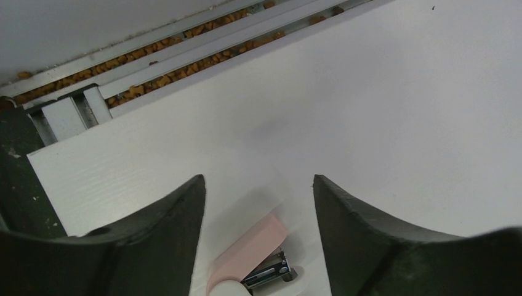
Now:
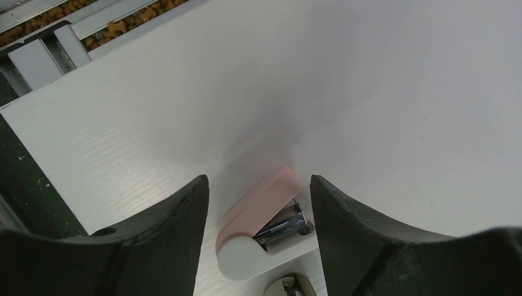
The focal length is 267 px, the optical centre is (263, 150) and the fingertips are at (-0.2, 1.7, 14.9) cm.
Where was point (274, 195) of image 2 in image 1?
[262, 243]
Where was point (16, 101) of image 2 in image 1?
[44, 149]
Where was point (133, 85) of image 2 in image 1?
[146, 140]
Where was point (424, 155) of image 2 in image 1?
[396, 211]
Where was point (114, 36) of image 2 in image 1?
[133, 97]
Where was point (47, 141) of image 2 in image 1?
[63, 184]
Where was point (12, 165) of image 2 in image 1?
[25, 204]
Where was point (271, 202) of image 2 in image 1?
[258, 249]
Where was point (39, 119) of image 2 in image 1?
[60, 165]
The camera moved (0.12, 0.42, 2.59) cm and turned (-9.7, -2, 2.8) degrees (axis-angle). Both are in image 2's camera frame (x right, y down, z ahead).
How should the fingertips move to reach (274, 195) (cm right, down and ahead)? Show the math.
Match in image 1: (262, 243)
Lens distortion: small
With the camera's turn undone = (262, 243) rotated by (9.7, 2, -2.8) degrees = (274, 194)
Parallax in y = 194 - 195 = -1 px, too small to triangulate
Depth ~ 15.1 cm
Right of the camera = (x - centre x) * depth / focal length = (274 - 263) * 15.1 / 267 = 0.6 cm
Down from the camera = (y - centre y) * depth / focal length = (195 - 150) * 15.1 / 267 = 2.5 cm
Offset = (right, down, depth) - fingertips = (0.6, 2.5, 15.1) - (-0.2, 1.7, 14.9) = (0.8, 0.8, 0.2) cm
If I closed now, would that point be between the fingertips? yes
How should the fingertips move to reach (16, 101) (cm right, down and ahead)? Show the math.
Match in image 1: (44, 149)
Lens distortion: small
With the camera's turn undone = (44, 149) rotated by (9.7, 2, -2.8) degrees = (56, 114)
Parallax in x = 56 - 16 = 40 px
Pixels from centre = 56 - 263 = -207 px
Depth = (focal length * move right - pixels from centre * move ahead) / parallax = (267 * 0.12 - (-207) * 2.59) / 40 = (32.04 - (-536.13)) / 40 = 568.17 / 40 = 14.2 cm
Right of the camera ~ -13.3 cm
Down from the camera ~ -2.6 cm
Offset = (right, down, depth) - fingertips = (-13.3, -2.6, 14.2) - (-0.2, 1.7, 14.9) = (-13.1, -4.3, -0.7) cm
If I closed now, would that point be between the fingertips? no
